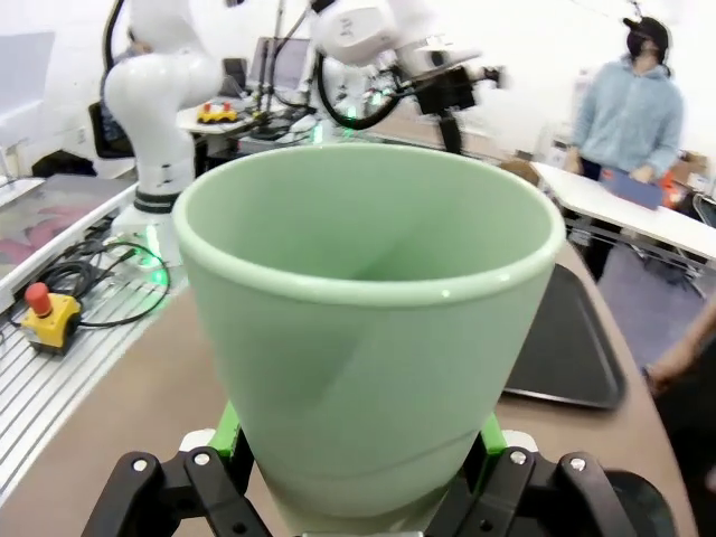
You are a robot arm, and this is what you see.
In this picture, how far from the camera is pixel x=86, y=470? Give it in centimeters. It's 24.5 cm away.
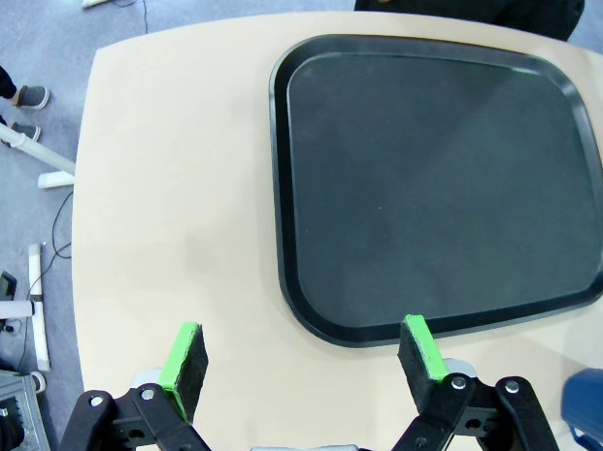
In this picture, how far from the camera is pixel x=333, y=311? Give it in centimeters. It's 26.1 cm away.
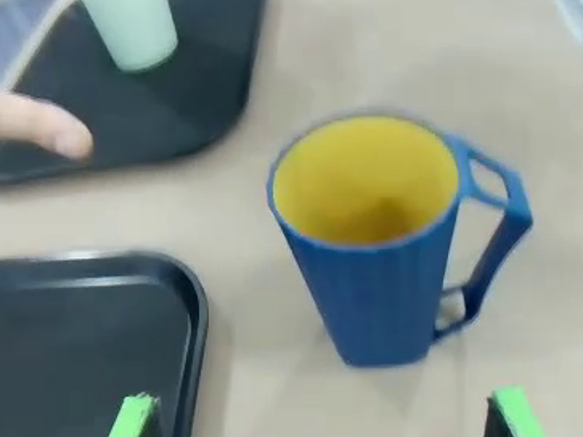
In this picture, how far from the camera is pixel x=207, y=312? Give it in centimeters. It's 32.4 cm away.
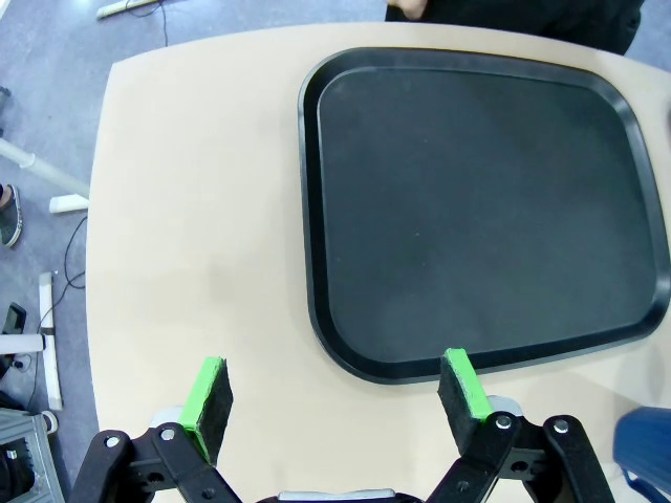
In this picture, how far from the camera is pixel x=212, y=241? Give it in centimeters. It's 27.6 cm away.
